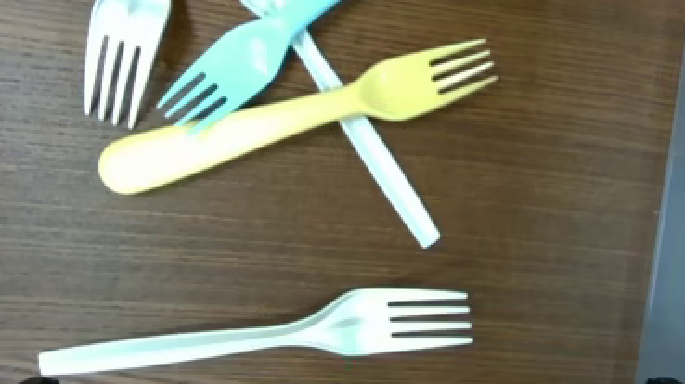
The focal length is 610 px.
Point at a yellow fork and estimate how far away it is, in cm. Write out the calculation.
Position in the image: (153, 158)
Edges: (100, 174), (491, 63)
Size in the image = √((491 - 100)² + (174 - 63)²) = 406 px
Real size ≈ 16.3 cm
Depth = focal length · real size / size in the image = 610 · 16.3 / 406 = 24.5 cm
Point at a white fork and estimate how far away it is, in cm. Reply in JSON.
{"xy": [353, 329], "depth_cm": 24.1}
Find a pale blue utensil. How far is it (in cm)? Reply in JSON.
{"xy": [234, 71], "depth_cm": 23.2}
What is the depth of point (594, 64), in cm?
25.9
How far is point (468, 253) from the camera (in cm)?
25.0
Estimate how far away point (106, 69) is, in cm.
22.8
